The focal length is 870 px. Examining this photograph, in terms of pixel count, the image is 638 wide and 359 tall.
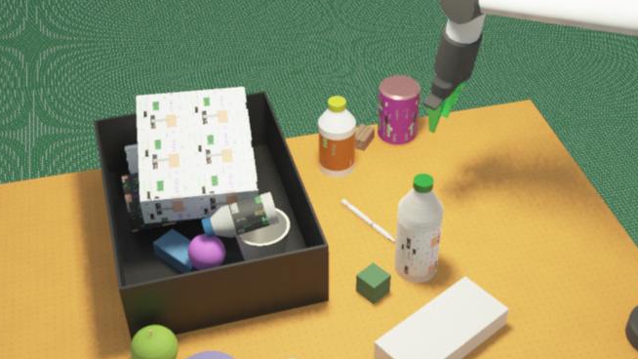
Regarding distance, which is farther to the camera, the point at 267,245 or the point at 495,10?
the point at 267,245

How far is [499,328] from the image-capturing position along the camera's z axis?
50.24 inches

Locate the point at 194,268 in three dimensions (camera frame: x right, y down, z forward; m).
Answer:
(-0.194, 0.139, 1.346)

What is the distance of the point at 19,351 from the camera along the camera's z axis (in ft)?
4.119

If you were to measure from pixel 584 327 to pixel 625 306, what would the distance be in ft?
0.265

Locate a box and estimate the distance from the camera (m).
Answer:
(193, 153), 1.350 m

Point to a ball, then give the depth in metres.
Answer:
(206, 252), 1.300 metres

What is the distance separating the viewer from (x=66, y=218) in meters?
1.468

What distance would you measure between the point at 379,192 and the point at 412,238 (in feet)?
0.759

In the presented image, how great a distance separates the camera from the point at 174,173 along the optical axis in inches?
52.17

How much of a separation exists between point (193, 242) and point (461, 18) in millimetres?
514

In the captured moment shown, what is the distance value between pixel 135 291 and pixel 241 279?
5.90 inches

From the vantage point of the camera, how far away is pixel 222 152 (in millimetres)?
1353

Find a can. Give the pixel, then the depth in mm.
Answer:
[398,109], 1549 mm

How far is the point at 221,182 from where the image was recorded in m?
1.317

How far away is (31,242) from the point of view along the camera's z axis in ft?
4.675

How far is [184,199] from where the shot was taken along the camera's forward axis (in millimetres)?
1304

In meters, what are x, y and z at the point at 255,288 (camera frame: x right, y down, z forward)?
(-0.093, 0.158, 1.258)
